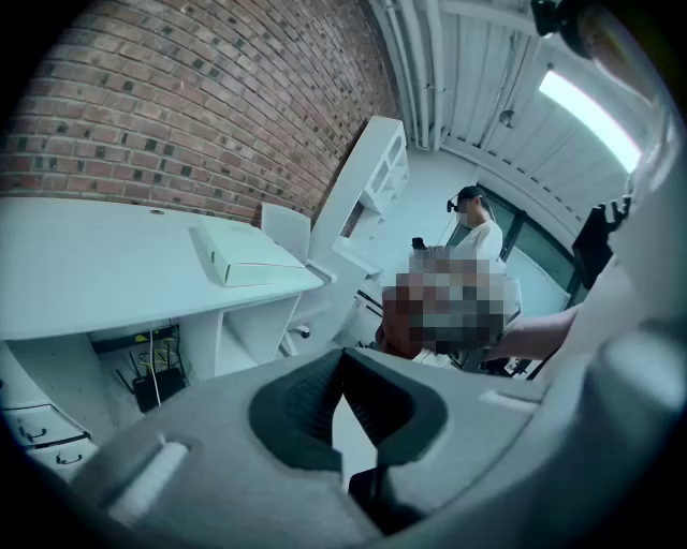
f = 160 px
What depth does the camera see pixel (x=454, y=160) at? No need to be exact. 1.8 m
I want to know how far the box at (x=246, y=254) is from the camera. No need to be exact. 0.4 m
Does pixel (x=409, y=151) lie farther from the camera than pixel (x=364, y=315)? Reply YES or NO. YES
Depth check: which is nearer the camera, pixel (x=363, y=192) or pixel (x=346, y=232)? Pixel (x=363, y=192)
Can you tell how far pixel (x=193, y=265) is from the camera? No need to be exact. 0.3 m
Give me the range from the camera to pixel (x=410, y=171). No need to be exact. 2.1 m
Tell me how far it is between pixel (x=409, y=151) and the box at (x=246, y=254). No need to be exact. 2.7 m
